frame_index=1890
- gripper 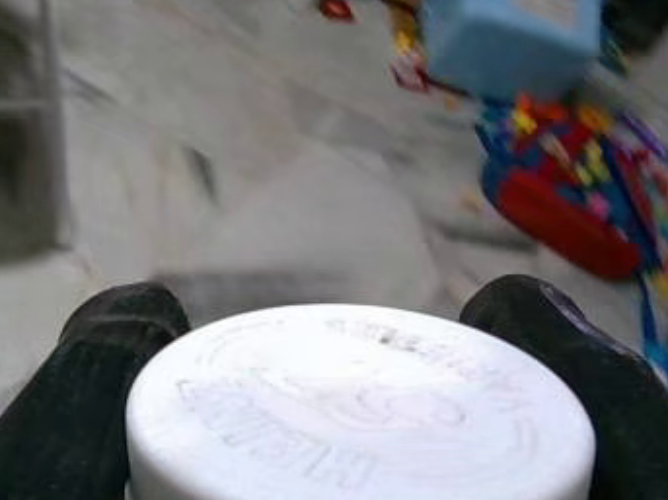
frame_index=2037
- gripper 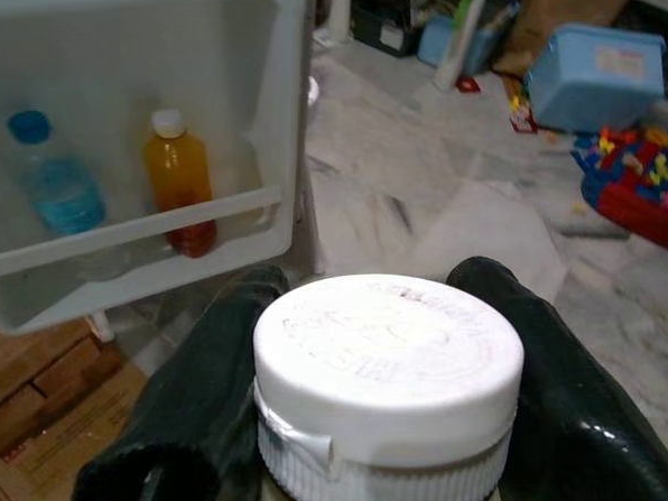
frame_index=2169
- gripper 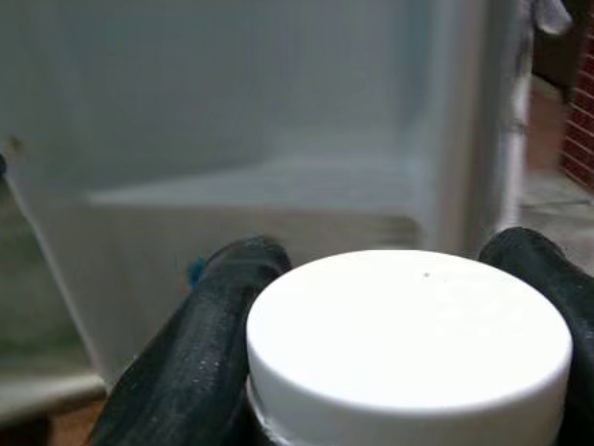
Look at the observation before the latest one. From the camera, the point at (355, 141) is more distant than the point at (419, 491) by one hundred eleven centimetres.
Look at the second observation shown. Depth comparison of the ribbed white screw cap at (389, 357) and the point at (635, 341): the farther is the point at (635, 341).
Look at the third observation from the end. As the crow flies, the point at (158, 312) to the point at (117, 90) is one hundred nineteen centimetres.
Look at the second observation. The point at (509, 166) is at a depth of one hundred nineteen centimetres.
